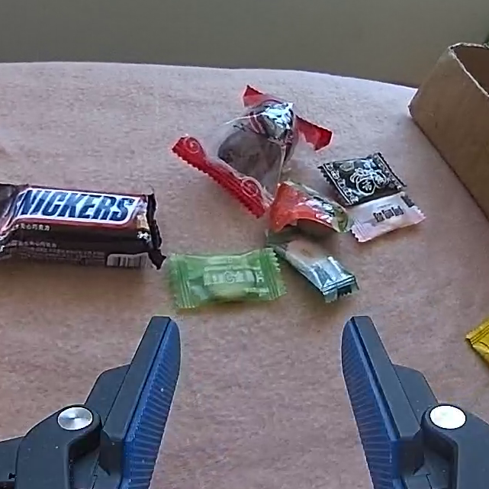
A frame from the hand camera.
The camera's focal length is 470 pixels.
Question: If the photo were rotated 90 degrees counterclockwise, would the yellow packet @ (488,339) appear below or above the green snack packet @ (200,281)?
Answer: Above.

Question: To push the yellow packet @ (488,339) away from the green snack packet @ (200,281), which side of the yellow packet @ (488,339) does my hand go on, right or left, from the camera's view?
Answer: Left.

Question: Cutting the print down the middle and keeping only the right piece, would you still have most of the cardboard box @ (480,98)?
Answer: Yes.

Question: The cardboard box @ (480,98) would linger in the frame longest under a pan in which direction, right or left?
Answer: Right.

